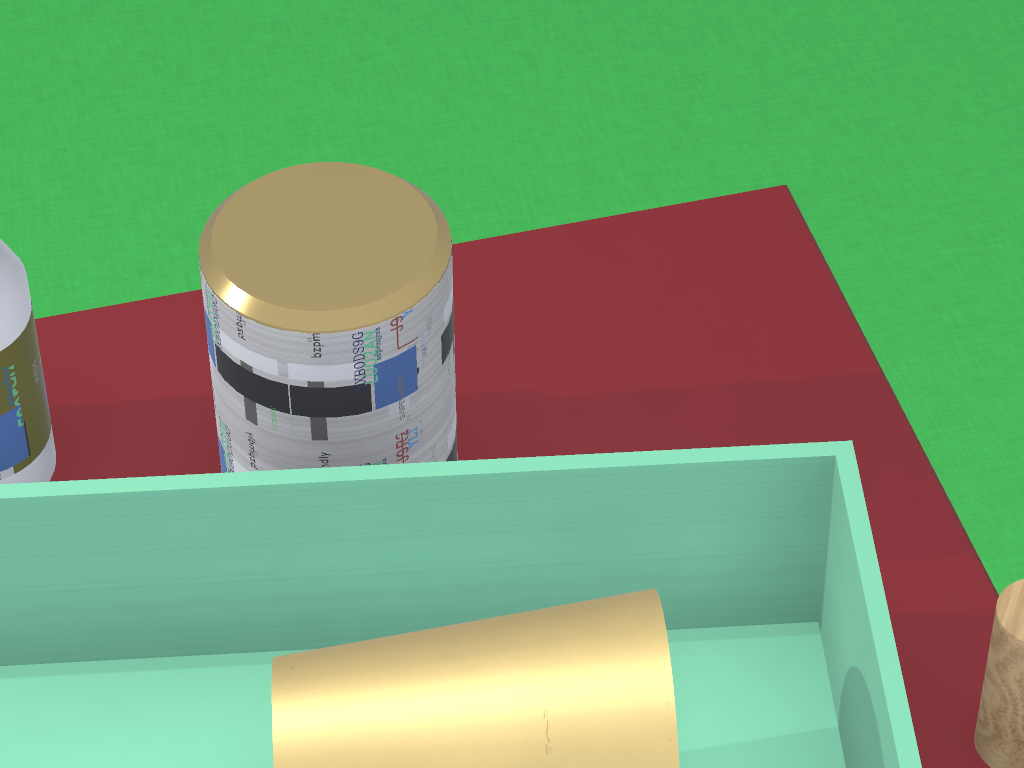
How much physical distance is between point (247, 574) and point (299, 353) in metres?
0.069

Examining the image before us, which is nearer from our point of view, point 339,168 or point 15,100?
point 339,168

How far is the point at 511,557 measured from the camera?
84.8 centimetres

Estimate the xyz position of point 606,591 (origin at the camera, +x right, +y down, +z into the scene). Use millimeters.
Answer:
(28, 62, 861)

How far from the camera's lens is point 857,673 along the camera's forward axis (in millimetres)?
808

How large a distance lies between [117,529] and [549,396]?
0.180 m

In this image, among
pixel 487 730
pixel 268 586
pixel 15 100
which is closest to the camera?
pixel 487 730

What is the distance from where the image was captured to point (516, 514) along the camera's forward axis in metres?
0.835

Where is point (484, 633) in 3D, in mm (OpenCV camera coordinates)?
(-7, 67, 772)

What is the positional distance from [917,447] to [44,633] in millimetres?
285

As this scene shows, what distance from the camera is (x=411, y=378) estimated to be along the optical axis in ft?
2.778

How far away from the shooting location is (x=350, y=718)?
75.5 centimetres

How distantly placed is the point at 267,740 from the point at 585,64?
178.0cm

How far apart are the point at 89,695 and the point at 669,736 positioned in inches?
7.89

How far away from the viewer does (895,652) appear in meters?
0.774

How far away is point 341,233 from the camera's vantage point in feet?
2.769

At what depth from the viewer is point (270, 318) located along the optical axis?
822 millimetres

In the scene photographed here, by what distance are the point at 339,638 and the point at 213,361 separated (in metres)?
0.091

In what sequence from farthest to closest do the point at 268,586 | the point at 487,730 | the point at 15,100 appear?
the point at 15,100
the point at 268,586
the point at 487,730

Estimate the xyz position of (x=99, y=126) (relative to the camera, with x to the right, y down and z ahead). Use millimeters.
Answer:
(-359, -224, 2518)

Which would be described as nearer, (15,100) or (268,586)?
(268,586)

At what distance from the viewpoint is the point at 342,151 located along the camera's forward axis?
249.2 cm

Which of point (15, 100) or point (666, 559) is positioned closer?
point (666, 559)
